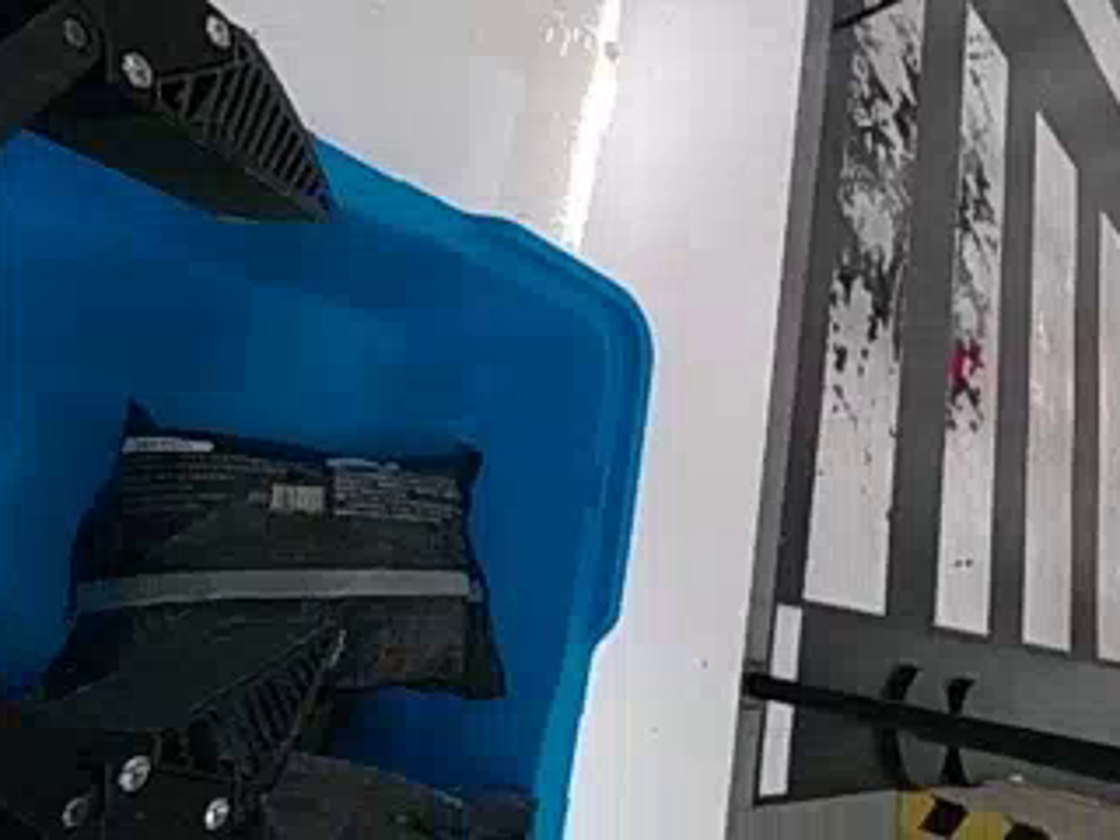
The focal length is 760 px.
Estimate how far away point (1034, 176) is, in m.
3.129
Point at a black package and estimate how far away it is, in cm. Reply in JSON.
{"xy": [243, 533], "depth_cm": 21.1}
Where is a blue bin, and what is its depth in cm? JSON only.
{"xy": [397, 330], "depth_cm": 28.6}
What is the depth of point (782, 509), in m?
1.748
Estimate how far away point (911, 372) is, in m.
2.258
